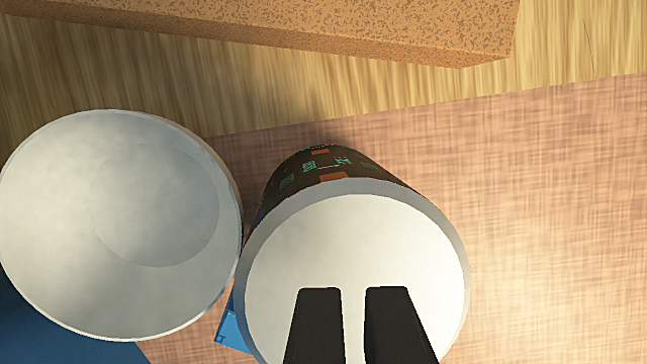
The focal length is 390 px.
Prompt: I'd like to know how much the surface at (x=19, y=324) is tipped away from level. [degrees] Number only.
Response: 90

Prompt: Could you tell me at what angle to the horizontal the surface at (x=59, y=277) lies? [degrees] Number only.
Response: 75

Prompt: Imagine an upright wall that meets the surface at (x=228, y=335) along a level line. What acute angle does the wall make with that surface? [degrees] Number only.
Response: 90

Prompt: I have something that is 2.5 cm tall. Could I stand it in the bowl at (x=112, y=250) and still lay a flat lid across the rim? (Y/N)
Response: Y.

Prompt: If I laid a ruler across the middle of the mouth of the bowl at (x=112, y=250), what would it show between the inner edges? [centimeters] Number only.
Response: 10.1

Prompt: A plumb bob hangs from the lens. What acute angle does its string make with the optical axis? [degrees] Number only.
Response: 12

